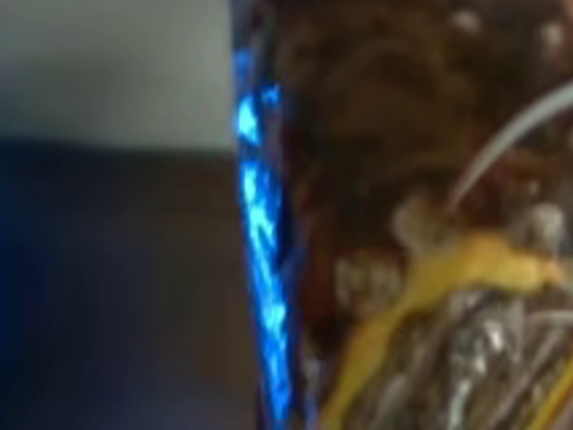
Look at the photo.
distance from camera to point 79,323 (cm): 26
point 221,100 depth from viewpoint (cm): 27
depth reading for point 151,181 (cm): 28
